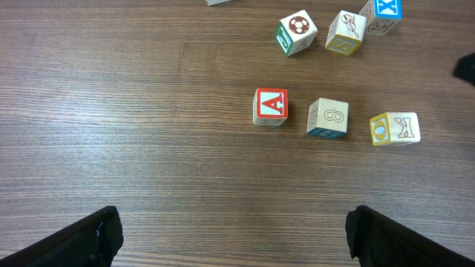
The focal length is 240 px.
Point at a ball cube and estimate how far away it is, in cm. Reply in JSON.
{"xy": [327, 125], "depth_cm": 22.5}
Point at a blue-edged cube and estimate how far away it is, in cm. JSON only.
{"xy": [381, 11], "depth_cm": 25.5}
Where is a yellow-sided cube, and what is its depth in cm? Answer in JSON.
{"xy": [349, 24], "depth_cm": 24.9}
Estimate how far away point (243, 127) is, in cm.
25.2
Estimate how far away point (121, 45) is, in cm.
26.4
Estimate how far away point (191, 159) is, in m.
0.242
